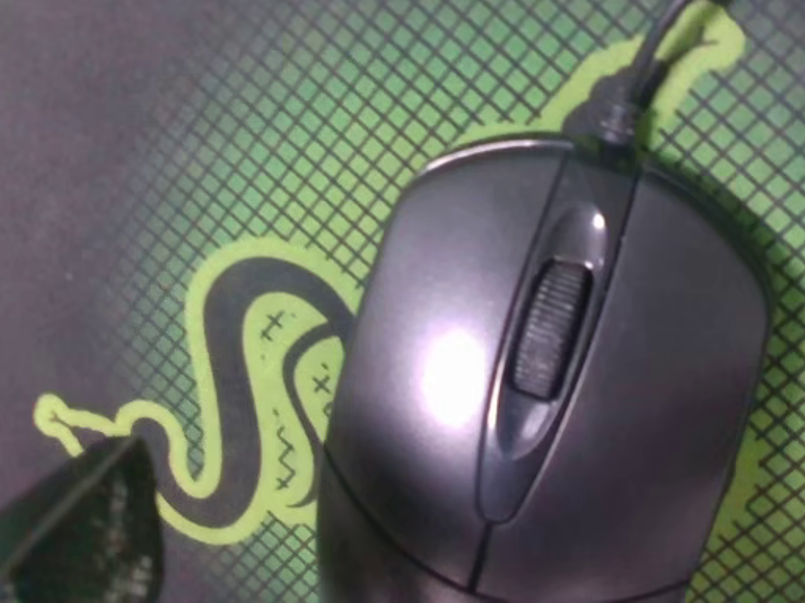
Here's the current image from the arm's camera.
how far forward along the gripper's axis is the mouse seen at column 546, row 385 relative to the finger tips around 0.014 meters
